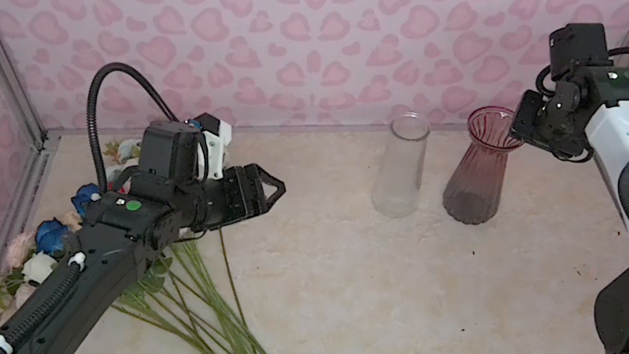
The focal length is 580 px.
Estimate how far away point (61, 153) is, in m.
1.212
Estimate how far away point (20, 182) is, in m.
1.214
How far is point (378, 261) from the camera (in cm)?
103.6
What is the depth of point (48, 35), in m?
1.088
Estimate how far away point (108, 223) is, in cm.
57.7
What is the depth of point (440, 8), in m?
1.057
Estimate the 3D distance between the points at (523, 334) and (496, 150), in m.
0.303
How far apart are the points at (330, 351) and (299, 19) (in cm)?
59.0
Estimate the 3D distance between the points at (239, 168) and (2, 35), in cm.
64.0
